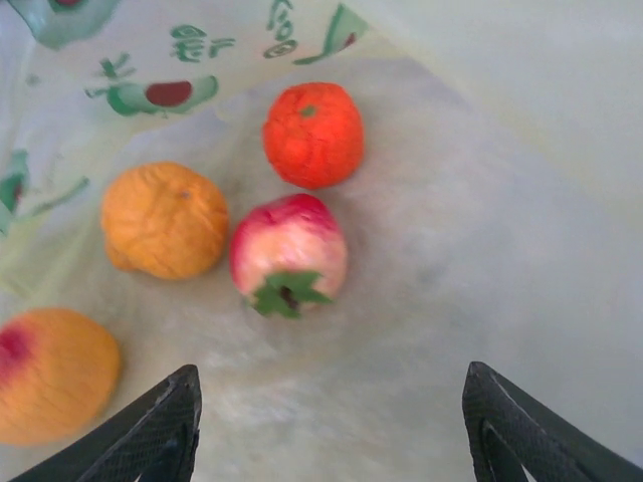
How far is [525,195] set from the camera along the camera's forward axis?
0.215 meters

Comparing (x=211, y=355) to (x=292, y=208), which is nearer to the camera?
(x=292, y=208)

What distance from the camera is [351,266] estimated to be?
218mm

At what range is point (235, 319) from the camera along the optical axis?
0.219 m

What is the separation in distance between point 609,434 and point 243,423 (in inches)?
6.21

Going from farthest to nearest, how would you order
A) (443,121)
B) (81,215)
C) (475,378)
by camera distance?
1. (81,215)
2. (443,121)
3. (475,378)

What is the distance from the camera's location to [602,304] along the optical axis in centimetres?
17.9

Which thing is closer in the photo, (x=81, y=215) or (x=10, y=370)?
(x=10, y=370)

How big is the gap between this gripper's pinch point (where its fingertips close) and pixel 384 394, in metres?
0.098

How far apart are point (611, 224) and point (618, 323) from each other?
52 millimetres

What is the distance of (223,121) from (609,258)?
267 mm

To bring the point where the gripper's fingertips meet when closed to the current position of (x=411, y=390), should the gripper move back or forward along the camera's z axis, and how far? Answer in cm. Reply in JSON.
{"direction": "forward", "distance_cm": 8.5}

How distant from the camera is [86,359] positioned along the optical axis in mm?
201

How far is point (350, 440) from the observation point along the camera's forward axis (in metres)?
0.176

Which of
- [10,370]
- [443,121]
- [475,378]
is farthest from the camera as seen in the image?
[443,121]

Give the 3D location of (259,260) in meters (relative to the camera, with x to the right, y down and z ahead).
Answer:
(-0.030, 0.009, 0.181)

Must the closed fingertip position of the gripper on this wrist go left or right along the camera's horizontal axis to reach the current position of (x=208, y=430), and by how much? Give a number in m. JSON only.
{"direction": "left", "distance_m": 0.060}

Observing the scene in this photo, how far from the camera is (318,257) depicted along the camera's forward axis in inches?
7.10

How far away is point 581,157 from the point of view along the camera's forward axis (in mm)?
218

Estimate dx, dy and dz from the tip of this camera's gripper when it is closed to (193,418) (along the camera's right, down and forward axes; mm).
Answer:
(-32, 6, -6)

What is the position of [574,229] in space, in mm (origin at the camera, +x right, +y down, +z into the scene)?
(127, -6, 199)

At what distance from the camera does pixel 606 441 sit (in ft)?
0.506

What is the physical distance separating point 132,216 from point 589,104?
0.874 ft

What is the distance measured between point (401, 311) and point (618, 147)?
0.503 ft

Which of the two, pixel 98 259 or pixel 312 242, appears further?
pixel 98 259

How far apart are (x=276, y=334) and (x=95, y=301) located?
0.417 feet

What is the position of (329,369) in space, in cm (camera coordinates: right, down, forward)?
(0.2, 6.3, 19.4)
